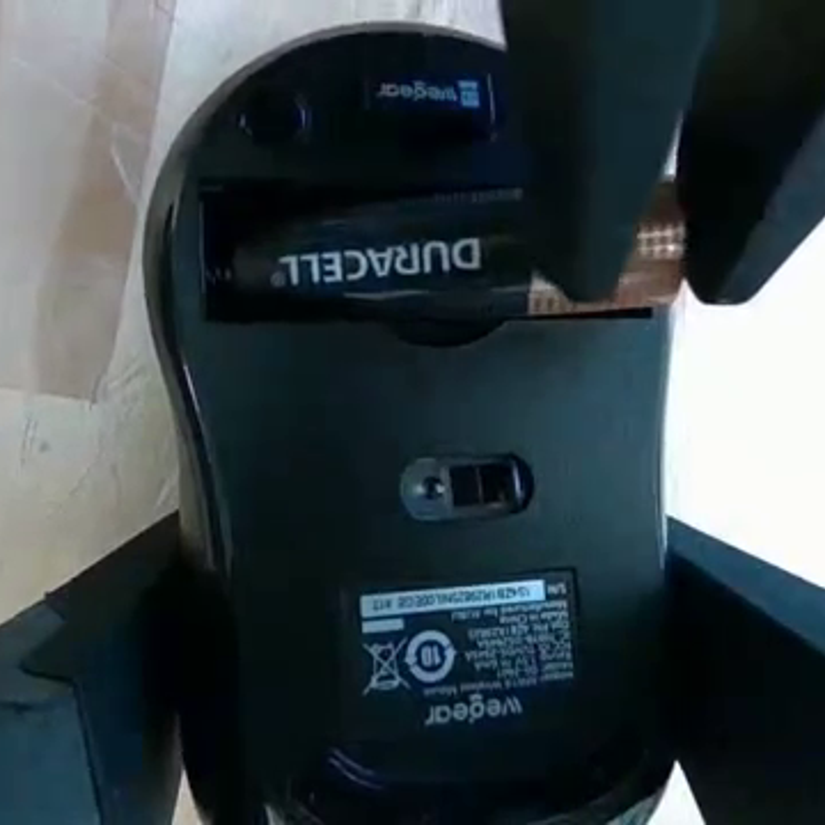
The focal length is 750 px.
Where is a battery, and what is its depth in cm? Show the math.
Location: (420, 255)
Edge pixels: (444, 195), (451, 319)
Span in the image = √((451 - 444)² + (319 - 195)²) = 124 px
Actual span ≈ 1.3 cm
Depth = focal length × actual span / span in the image = 750 × 1.3 / 124 = 7.9 cm
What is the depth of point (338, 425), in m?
0.07
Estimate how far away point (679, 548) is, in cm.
8.8
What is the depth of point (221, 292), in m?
0.08
